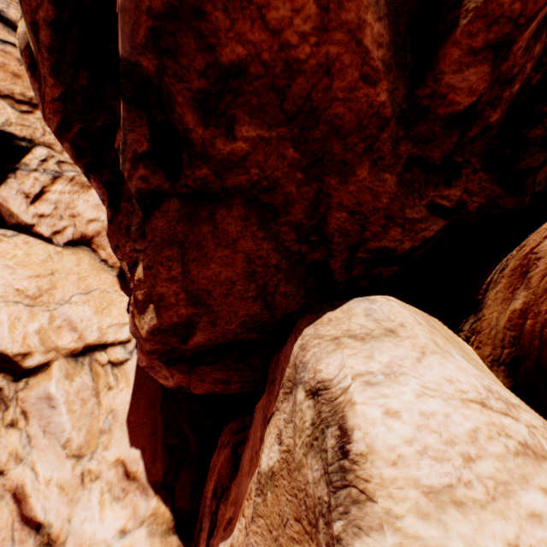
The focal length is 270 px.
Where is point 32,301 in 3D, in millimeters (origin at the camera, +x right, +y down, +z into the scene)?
(-10123, 1169, 11508)

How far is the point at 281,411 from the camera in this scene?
2.90 m

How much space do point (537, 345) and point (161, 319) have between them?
452 cm

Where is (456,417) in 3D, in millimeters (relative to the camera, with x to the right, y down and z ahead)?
(1104, 867, 1647)

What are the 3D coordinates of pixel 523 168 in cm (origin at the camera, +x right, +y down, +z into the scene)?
(407, -171, 446)

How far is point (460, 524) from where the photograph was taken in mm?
1230

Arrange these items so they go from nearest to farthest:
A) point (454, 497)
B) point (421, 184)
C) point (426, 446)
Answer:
point (454, 497) < point (426, 446) < point (421, 184)

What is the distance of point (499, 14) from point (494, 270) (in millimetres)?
2697

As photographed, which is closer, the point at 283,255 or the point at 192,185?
the point at 192,185

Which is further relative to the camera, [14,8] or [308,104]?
[14,8]

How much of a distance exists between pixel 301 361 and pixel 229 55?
2.98 m

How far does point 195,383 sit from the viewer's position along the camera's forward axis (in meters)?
5.63

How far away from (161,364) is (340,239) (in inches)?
187

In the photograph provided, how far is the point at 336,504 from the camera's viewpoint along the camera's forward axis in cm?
151

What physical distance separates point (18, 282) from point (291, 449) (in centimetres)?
1466

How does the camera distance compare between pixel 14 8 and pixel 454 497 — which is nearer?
pixel 454 497

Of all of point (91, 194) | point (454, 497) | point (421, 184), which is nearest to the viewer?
point (454, 497)

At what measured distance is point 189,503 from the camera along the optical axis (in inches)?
302

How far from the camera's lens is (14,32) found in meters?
16.6

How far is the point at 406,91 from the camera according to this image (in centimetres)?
310

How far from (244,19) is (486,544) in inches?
149

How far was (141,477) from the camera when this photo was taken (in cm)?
780

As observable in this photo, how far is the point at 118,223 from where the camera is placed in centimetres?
794
